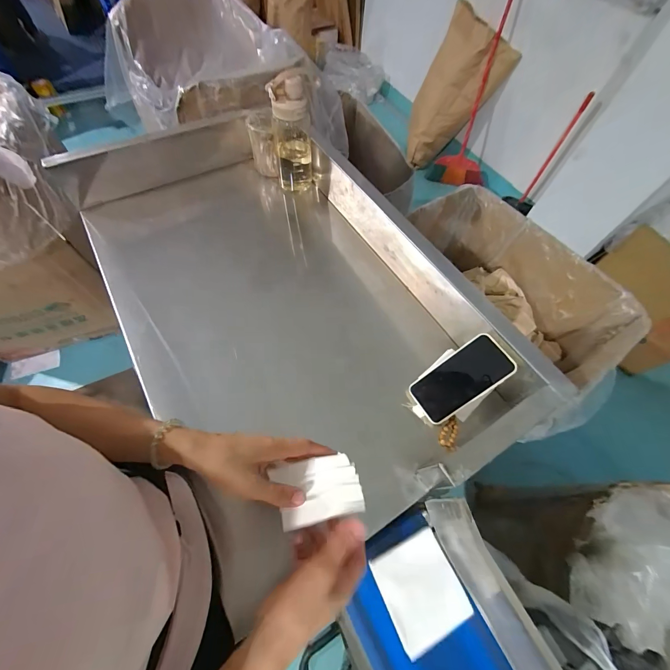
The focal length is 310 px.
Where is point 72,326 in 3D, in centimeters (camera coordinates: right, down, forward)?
(-112.8, -3.7, 132.3)

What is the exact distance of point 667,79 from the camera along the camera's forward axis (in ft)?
3.25

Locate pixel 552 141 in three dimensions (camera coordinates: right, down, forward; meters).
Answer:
(1.294, -1.151, 1.833)

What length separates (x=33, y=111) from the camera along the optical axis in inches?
40.42

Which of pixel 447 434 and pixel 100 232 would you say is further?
pixel 100 232

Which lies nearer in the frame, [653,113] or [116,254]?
[116,254]

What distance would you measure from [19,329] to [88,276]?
0.44 metres

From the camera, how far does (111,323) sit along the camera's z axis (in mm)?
1376

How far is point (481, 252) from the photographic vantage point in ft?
3.27

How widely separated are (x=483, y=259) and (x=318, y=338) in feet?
2.29

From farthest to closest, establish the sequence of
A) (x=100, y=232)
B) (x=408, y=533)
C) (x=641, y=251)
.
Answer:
1. (x=641, y=251)
2. (x=100, y=232)
3. (x=408, y=533)

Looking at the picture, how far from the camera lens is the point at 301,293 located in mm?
641

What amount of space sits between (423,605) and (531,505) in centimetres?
70.4

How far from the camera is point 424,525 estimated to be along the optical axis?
42.5 centimetres

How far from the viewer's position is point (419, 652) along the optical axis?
35.0cm

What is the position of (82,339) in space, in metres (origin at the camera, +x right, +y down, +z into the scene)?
(-1.169, 0.023, 1.430)

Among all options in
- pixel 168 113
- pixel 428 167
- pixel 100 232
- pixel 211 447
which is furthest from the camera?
pixel 428 167

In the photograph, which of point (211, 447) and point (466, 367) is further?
point (466, 367)

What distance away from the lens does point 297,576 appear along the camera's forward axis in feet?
1.02

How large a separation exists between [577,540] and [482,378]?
0.47 metres

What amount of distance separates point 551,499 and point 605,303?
0.54 metres

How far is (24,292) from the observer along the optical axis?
106.8cm

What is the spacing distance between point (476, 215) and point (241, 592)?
103.1 cm
